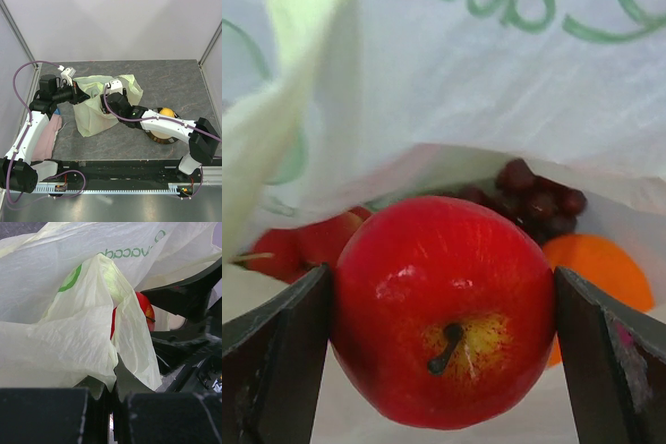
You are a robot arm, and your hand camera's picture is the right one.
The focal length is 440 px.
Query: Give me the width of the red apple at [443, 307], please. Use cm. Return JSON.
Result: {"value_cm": 6.6}
